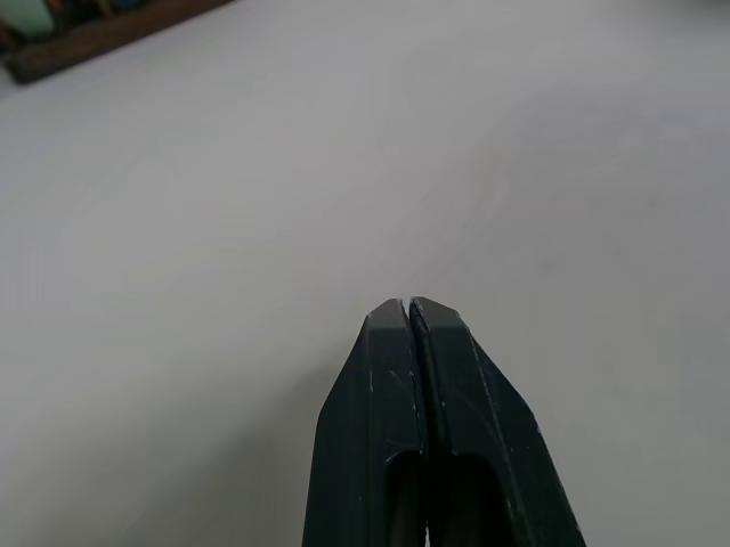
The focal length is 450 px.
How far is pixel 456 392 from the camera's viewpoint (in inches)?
2.55

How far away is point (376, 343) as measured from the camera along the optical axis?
0.241ft

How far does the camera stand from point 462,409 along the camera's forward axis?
0.063 meters

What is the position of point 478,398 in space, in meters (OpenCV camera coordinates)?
(0.016, 0.018, 0.065)

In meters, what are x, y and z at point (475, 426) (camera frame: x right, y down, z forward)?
(0.015, 0.021, 0.061)

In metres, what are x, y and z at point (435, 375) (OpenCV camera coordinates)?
(0.011, 0.015, 0.068)

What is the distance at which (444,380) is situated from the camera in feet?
0.219

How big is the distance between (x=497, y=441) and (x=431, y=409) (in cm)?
1.0

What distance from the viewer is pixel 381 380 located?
6.6 centimetres

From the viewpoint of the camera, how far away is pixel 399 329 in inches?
3.01

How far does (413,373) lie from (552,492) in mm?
24

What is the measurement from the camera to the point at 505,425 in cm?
6.2

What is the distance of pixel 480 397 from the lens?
0.065m

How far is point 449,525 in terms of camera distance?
6.3 cm
